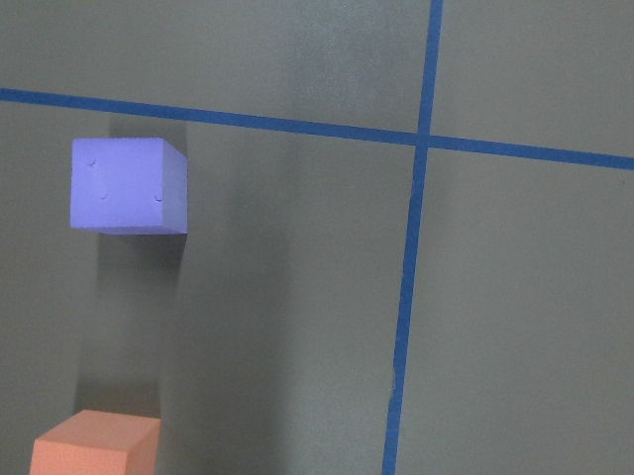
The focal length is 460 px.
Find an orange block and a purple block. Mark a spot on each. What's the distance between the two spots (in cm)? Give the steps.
Orange block: pixel (94, 443), depth ≈ 29.6 cm
Purple block: pixel (129, 185), depth ≈ 30.5 cm
Offset across the image ≈ 17.0 cm
Depth offset = 30.5 - 29.6 = 0.9 cm
Straight-line distance = √(offset across the image² + depth offset²) = √(17.0² + 0.9²) = 17.0 cm
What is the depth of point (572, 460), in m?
0.356
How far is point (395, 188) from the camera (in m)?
0.368
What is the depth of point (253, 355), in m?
0.359
